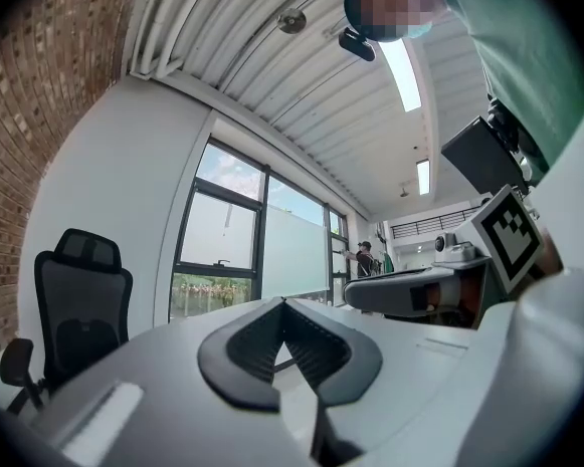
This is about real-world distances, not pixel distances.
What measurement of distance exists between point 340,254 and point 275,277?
1.904m

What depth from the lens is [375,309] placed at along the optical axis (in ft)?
0.437

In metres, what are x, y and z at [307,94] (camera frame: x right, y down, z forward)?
(0.192, -1.518, 1.304)

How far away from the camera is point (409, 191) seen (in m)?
3.079

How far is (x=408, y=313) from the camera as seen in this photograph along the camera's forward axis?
0.355ft

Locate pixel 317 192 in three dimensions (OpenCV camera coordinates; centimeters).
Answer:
(47.9, -77.6, 279.1)

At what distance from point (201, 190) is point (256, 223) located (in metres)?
0.734

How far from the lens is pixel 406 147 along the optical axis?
1881 millimetres

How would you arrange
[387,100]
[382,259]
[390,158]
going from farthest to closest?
[382,259], [390,158], [387,100]

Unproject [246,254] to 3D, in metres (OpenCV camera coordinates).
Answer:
(-0.506, 0.241, 1.651)

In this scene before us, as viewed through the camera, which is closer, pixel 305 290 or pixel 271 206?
pixel 271 206

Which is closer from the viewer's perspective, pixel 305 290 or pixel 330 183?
pixel 305 290

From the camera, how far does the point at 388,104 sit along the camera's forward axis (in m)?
1.301

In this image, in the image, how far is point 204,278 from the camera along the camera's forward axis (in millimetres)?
1278

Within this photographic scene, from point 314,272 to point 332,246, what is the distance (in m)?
0.782

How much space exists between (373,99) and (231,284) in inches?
102.56

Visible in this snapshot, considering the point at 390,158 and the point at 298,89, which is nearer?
the point at 298,89

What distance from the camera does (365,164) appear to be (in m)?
2.381

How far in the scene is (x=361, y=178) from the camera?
278.1cm

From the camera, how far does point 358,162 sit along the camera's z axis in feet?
7.716

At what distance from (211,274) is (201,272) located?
0.101 m

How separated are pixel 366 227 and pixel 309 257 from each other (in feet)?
8.873

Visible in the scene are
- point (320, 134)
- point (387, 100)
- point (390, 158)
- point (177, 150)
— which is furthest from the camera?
point (390, 158)
